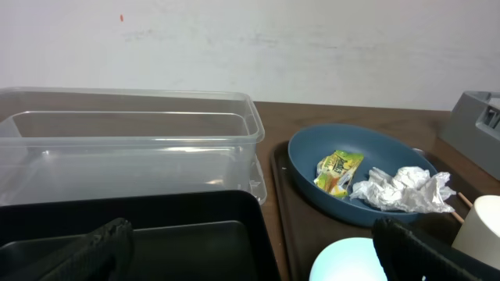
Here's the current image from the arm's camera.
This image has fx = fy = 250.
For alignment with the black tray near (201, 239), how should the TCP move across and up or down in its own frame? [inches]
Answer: The in-plane displacement from the gripper axis to the black tray near (201, 239) amounts to 2.1in to the left and 5.8in down.
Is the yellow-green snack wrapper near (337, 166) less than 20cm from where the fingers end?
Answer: No.
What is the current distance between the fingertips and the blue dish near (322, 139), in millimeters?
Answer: Around 350mm, I'd say.
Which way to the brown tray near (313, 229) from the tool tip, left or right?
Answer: It's right for the brown tray near (313, 229).
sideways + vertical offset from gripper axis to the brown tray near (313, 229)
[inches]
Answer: To center the brown tray near (313, 229) on the tool axis, the gripper moves 2.9in to the right and 6.1in down.
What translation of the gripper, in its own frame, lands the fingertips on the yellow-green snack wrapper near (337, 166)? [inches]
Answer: Go 5.1in to the right, 5.2in down and 10.1in forward.
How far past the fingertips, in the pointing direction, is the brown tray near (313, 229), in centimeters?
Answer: It's 15.4cm.
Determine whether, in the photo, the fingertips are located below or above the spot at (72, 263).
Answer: In the photo, the fingertips are above the spot at (72, 263).
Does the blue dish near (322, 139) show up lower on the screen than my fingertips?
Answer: No.
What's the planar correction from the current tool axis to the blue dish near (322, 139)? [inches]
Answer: To line the gripper up with the blue dish near (322, 139) in its own frame, it should move 4.6in to the right and 4.4in down.
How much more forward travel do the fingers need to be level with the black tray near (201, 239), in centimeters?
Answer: Something like 13.1cm.
